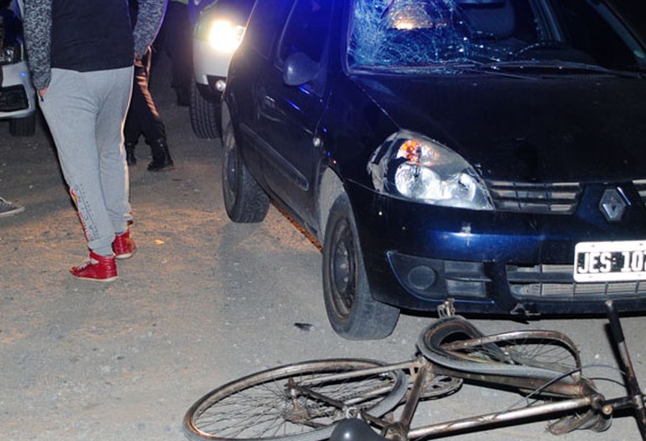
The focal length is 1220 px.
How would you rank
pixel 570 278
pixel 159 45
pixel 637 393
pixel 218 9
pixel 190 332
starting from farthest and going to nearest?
pixel 159 45 → pixel 218 9 → pixel 190 332 → pixel 570 278 → pixel 637 393

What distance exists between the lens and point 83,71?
6164 mm

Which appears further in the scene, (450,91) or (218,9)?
(218,9)

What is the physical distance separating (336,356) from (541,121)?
1353mm

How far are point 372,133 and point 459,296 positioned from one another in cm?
82

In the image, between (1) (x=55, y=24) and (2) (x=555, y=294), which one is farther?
(1) (x=55, y=24)

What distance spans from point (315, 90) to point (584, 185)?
5.25 feet

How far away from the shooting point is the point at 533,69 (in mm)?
5928

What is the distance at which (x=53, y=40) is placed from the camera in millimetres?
6148

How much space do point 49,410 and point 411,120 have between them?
1.89 meters

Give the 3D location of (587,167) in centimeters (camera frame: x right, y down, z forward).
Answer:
(106, -21, 489)

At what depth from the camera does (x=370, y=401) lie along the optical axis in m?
4.17

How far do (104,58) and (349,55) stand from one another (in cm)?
129

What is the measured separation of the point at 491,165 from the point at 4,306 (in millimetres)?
2594

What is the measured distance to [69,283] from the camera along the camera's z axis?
643 cm

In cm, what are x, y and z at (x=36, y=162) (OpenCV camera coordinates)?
(-230, -47, 977)

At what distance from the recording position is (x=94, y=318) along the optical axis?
230 inches

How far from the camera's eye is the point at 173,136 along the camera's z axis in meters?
11.1

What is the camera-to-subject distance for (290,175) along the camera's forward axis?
20.2ft

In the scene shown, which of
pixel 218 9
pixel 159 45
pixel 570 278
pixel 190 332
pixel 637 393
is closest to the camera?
pixel 637 393

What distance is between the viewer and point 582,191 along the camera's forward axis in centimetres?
482

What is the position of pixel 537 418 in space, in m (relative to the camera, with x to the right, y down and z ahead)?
(0.68, 0.63, 3.91)
